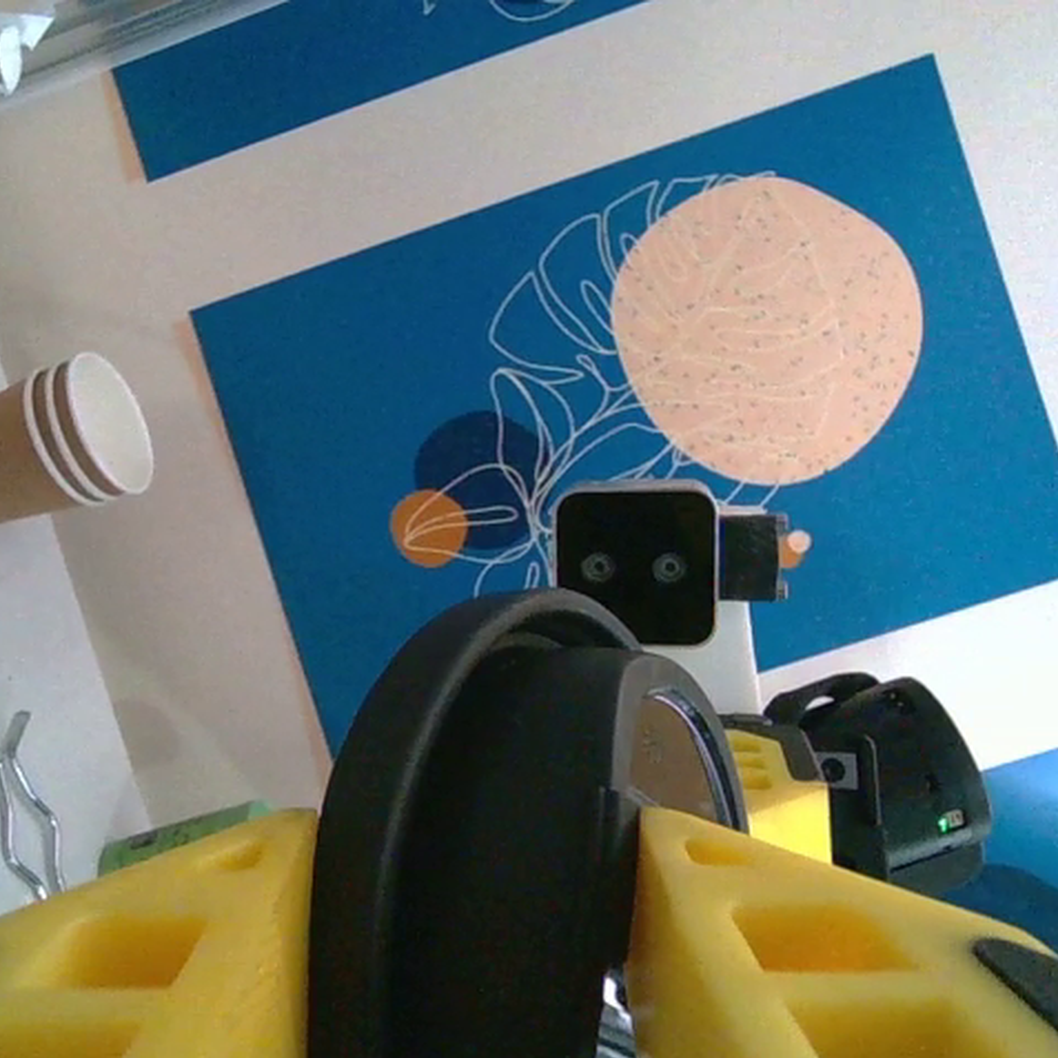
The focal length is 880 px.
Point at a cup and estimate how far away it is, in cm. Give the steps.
Pixel: (38, 449)
Opposite edges: (6, 386), (44, 514)
Apparent size = sqrt((44 - 6)**2 + (514 - 386)**2) = 134 px
Actual size ~ 7.5 cm
Depth = focal length * actual size / apparent size = 880 * 7.5 / 134 = 49.3 cm
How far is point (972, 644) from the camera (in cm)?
67.1
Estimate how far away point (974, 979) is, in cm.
5.9
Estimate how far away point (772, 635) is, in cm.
68.2
